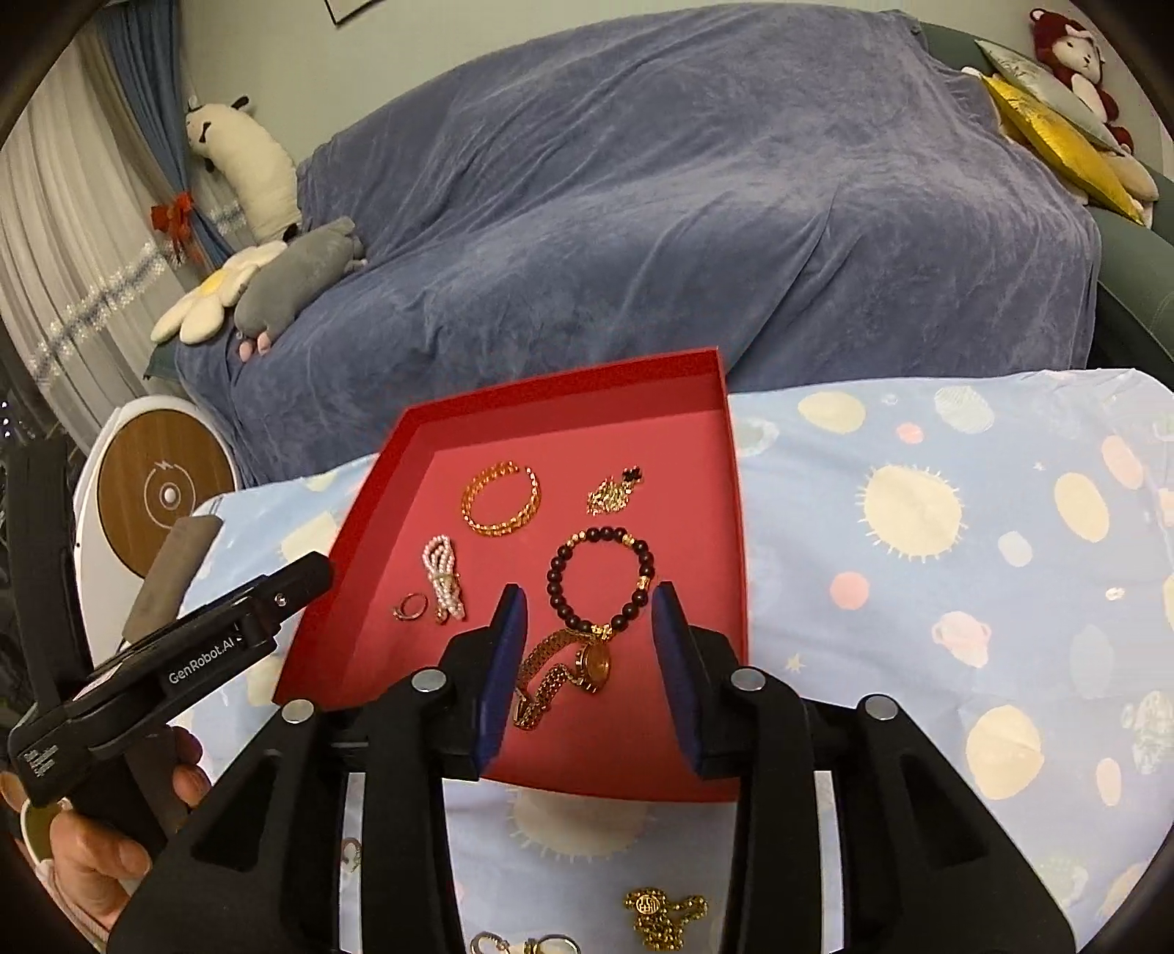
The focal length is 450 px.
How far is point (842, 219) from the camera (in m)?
0.532
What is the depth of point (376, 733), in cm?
6.1
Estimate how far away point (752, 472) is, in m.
0.255
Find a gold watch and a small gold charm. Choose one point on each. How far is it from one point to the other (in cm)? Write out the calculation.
Gold watch: at (568, 672), depth: about 20.4 cm
Small gold charm: at (613, 490), depth: about 27.5 cm
Gap across the image: about 9.0 cm
Depth gap = 27.5 - 20.4 = 7.1 cm
Straight-line distance = sqrt(gap across the image^2 + depth gap^2) = sqrt(9.0^2 + 7.1^2) = 11.5 cm
